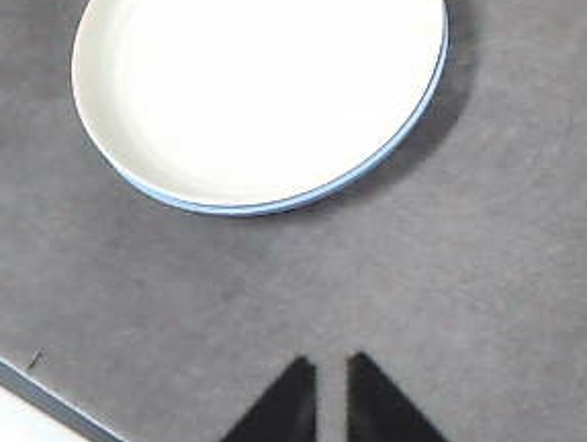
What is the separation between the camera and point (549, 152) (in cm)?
44.2

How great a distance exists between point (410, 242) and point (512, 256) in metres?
0.049

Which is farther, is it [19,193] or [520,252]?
[19,193]

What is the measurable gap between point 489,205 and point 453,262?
3.4cm

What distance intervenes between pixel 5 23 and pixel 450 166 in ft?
1.012

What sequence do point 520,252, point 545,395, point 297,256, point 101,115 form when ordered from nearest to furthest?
point 545,395 < point 520,252 < point 297,256 < point 101,115

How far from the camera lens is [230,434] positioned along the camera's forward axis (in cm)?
10.0

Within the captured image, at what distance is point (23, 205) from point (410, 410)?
1.443ft

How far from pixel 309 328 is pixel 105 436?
107 millimetres

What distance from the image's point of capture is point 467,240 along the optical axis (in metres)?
0.433

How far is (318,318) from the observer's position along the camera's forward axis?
43.6cm

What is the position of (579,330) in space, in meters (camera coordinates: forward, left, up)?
(0.400, -0.124, -0.047)

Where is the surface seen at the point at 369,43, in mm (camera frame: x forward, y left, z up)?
(482, -40, 94)

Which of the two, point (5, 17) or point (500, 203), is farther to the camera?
point (5, 17)

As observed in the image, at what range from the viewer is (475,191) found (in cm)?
44.3

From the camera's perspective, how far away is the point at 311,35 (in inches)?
19.67

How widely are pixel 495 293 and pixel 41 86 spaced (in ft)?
0.982

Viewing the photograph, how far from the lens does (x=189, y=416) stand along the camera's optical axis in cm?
43.1

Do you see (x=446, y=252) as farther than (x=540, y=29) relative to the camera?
No

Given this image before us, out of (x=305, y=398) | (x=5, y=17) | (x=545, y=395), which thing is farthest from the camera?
(x=5, y=17)

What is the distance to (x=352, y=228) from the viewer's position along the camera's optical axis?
1.488 ft

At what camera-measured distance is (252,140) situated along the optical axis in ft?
1.574

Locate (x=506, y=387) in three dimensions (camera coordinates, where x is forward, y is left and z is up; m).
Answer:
(0.398, -0.091, -0.071)
